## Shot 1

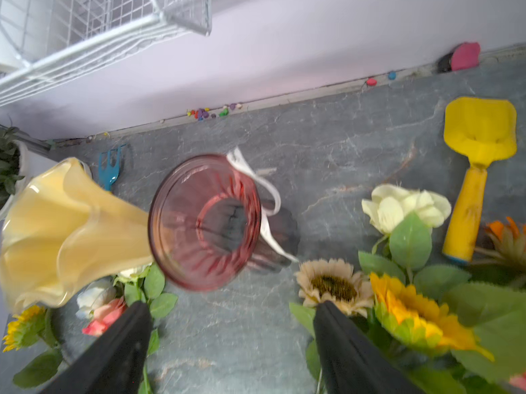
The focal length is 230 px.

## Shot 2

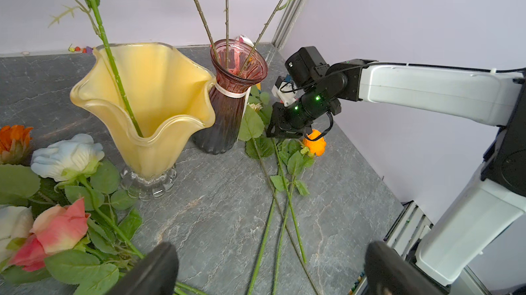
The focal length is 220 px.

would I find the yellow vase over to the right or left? left
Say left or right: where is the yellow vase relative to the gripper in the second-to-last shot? left
